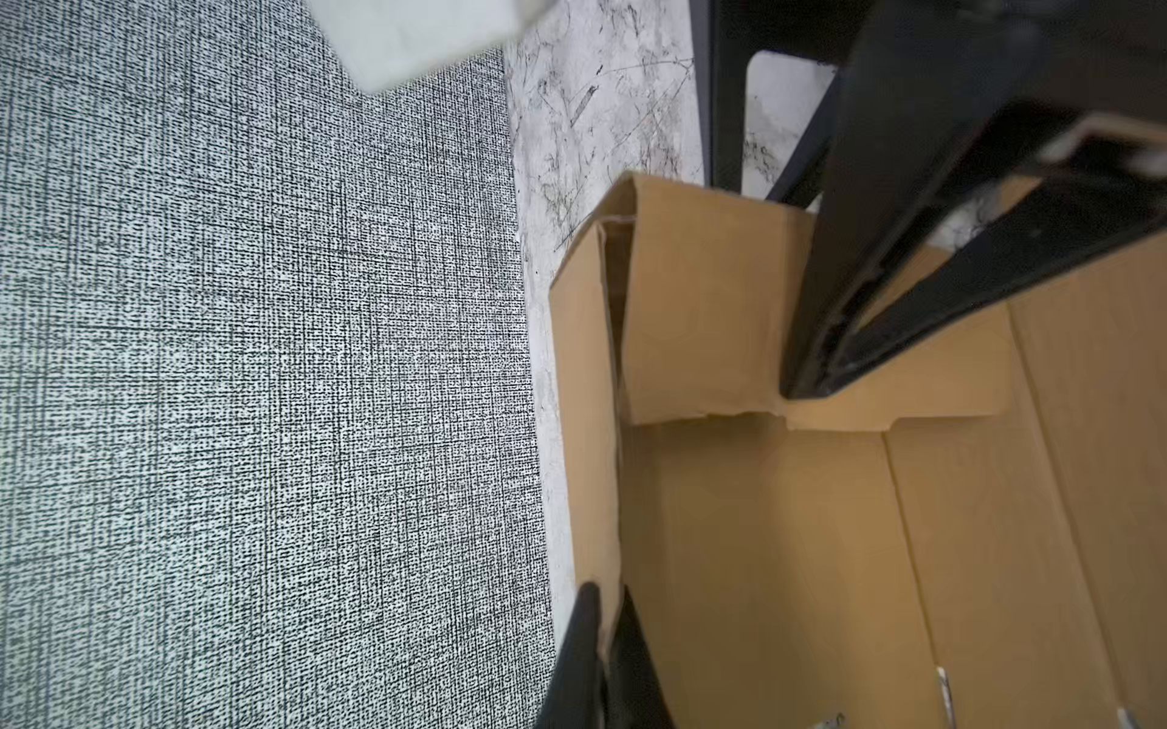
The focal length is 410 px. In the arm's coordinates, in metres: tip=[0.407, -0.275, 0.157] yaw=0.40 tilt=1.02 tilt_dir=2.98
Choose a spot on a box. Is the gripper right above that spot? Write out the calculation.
Box: pixel (897, 530)
Spot straight below the gripper: (805, 522)
Gap right in the picture: about 0.016 m
Gap up in the picture: about -0.007 m
Picture right, in the arm's axes = (cos(yaw), sin(yaw)) = (cos(0.40), sin(0.40)) = (0.921, 0.389)
Picture up, in the arm's axes = (-sin(yaw), cos(yaw)) = (-0.389, 0.921)
Move = gap right * picture right + gap up * picture up = 0.016 * (0.921, 0.389) + (-0.007) * (-0.389, 0.921) = (0.017, 0.000) m
New position = tip + move = (0.407, -0.275) + (0.017, 0.000) = (0.424, -0.275) m
Distance to move = sqrt(0.017^2 + 0.000^2) = 0.017 m
Lined up (within 0.02 m)? 0.017 < 0.02, so yes
